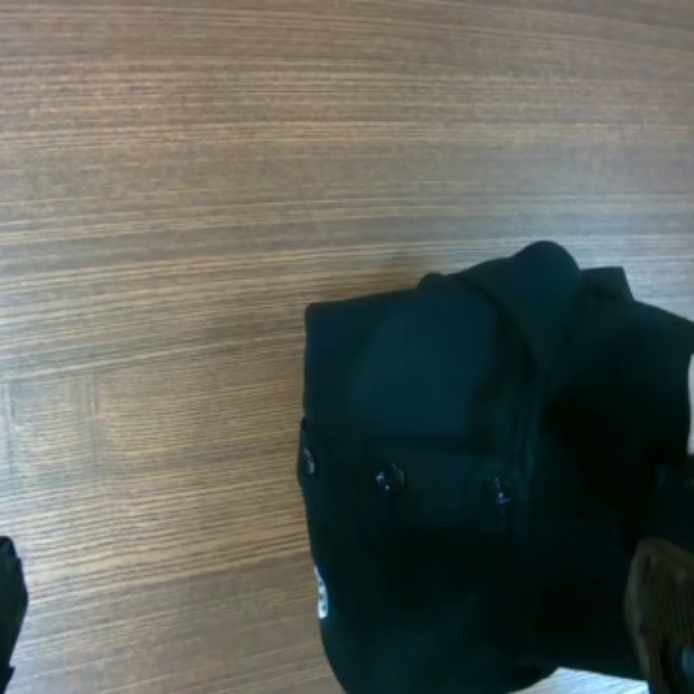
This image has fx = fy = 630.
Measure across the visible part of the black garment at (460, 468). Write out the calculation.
Real span ≈ 17.5 cm
Endpoints: (299, 468), (681, 468)
Span in the image = 681 - 299 = 382 px
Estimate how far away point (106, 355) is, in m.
0.293
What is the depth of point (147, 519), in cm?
29.6
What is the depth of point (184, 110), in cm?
30.5
